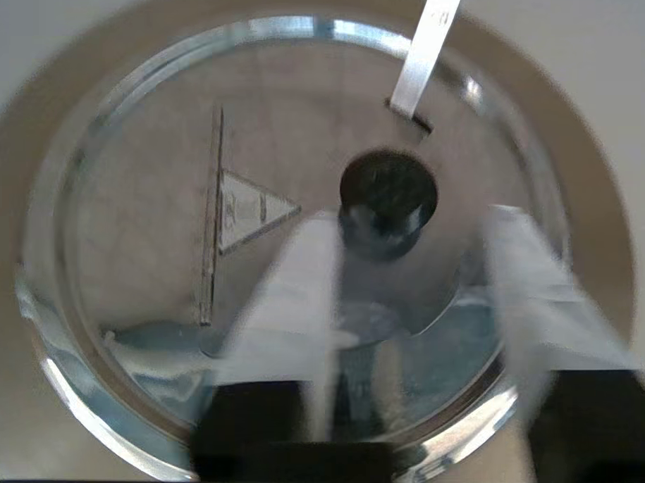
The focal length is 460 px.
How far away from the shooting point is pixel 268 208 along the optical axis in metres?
0.22

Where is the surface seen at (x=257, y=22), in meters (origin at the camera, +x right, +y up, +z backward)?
(-0.035, 0.120, -0.257)

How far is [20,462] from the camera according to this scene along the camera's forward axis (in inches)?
7.35

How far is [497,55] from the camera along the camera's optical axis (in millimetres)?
278

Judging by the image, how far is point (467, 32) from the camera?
0.930ft

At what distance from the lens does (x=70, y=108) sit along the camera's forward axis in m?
0.25

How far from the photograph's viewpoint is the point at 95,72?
0.26 m

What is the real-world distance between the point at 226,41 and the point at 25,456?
215 mm

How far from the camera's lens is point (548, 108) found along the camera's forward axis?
0.26 m

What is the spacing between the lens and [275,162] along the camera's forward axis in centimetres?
23.3

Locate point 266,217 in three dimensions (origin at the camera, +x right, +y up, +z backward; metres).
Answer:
(-0.026, 0.011, -0.220)

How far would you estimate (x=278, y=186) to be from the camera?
0.23 metres

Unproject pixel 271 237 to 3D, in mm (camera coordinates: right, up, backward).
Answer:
(-23, 2, -214)
